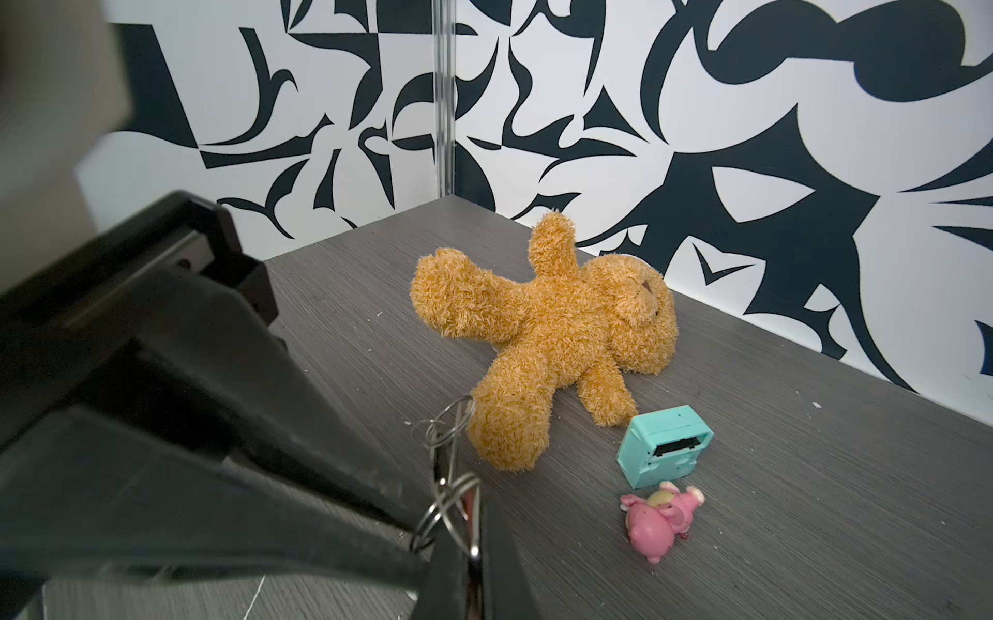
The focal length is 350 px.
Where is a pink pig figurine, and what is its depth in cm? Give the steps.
Position in the image: (660, 517)
Edge pixels: (628, 533), (693, 511)
Size in the image = sqrt((693 - 628)^2 + (533 - 511)^2) = 69 px
Real size: about 5.4 cm
Depth = focal length * real size / size in the image = 350 * 5.4 / 69 = 27.4 cm
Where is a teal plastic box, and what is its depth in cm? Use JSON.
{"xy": [667, 437], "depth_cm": 28.1}
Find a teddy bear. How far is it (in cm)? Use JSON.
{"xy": [584, 324], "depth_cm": 36.2}
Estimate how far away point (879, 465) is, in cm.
34.0
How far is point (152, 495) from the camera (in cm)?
6.4
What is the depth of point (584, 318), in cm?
36.6
